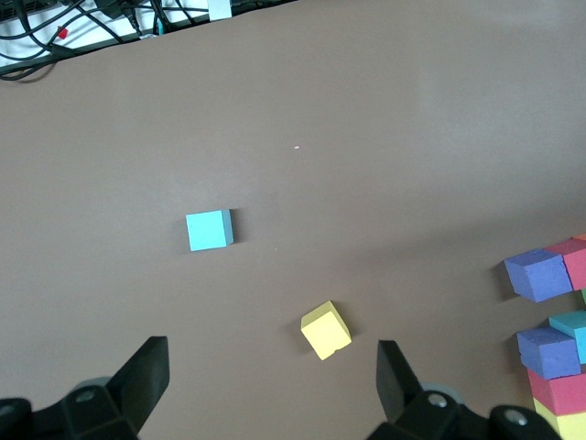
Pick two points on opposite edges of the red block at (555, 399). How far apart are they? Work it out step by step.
Actual span ≈ 5.9 cm
Endpoints: (554, 413), (557, 377)
Span in pixels = √((557 - 554)² + (413 - 377)²) = 36 px
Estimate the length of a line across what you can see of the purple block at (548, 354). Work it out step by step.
Actual span ≈ 8.1 cm
Endpoints: (544, 327), (553, 377)
Span in pixels = √((553 - 544)² + (377 - 327)²) = 51 px
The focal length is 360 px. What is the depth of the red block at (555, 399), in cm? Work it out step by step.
Depth = focal length × actual span / span in pixels = 360 × 5.9 / 36 = 59.0 cm
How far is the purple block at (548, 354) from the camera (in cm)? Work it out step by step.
Depth = focal length × actual span / span in pixels = 360 × 8.1 / 51 = 57.2 cm
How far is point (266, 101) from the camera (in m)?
0.62
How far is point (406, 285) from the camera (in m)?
0.63
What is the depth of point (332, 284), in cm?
63.1
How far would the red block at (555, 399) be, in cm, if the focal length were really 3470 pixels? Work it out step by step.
Depth = focal length × actual span / span in pixels = 3470 × 5.9 / 36 = 568.7 cm
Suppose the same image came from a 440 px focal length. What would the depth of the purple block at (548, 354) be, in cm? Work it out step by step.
Depth = focal length × actual span / span in pixels = 440 × 8.1 / 51 = 69.9 cm
